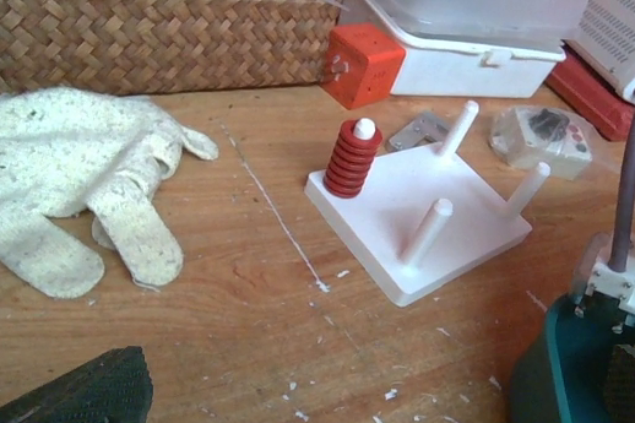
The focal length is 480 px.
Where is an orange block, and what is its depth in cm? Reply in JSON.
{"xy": [363, 61], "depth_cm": 43.7}
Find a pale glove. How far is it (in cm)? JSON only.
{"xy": [59, 152], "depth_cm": 27.9}
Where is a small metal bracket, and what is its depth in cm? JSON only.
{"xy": [427, 128], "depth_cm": 47.5}
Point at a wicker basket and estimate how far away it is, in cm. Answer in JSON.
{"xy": [121, 42], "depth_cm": 33.2}
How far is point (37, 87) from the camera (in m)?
0.322
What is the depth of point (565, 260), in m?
0.418
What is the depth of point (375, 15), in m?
0.491
